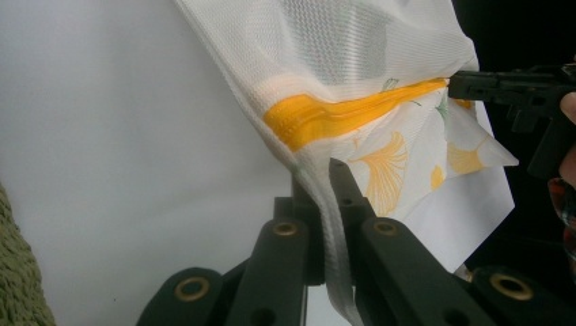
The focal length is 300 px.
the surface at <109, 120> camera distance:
15.0 centimeters
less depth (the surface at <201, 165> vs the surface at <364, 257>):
the surface at <364, 257>
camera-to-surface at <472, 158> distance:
34.4 centimeters
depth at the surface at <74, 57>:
14.5 centimeters
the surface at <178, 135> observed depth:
16.9 centimeters
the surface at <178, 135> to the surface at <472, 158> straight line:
33.1 centimeters
